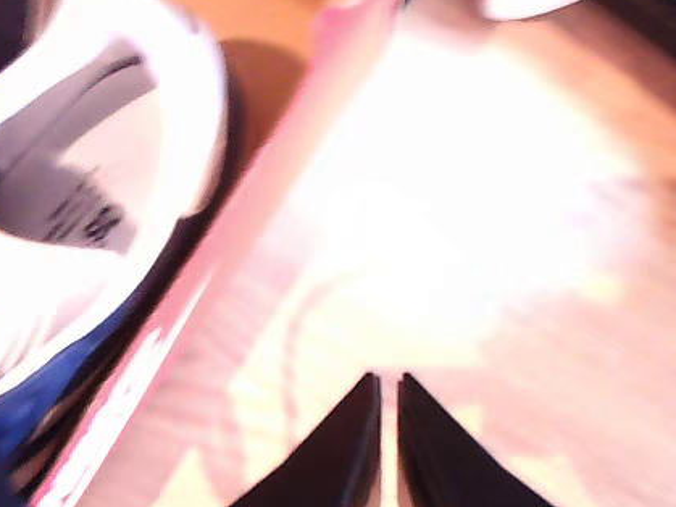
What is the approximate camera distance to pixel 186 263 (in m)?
0.209

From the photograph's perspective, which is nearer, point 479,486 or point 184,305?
point 479,486

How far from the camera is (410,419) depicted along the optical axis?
11.0cm

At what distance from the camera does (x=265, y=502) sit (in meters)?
0.087

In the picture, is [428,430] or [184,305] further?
[184,305]

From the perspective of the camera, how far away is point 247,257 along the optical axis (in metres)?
0.302

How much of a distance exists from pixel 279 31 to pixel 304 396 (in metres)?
0.151

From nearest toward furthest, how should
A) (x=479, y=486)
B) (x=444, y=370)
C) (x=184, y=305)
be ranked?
(x=479, y=486), (x=184, y=305), (x=444, y=370)

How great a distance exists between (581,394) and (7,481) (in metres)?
0.212

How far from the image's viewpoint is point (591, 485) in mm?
295

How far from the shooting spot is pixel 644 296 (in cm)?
30.7

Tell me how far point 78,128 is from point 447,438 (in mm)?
210

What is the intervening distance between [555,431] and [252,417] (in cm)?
12.3

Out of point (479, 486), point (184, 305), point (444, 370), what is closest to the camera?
point (479, 486)

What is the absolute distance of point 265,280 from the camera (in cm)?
30.1

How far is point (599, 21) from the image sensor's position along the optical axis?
323 mm

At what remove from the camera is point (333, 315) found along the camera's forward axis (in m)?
0.300

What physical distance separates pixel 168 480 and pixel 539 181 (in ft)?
0.636

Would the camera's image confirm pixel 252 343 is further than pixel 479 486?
Yes

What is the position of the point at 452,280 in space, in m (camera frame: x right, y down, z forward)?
(0.048, 0.011, 0.304)

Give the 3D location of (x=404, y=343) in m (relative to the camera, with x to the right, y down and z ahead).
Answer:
(0.027, 0.037, 0.300)

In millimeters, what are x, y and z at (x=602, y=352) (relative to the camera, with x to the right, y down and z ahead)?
(110, 42, 303)

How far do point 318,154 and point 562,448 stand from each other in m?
0.157
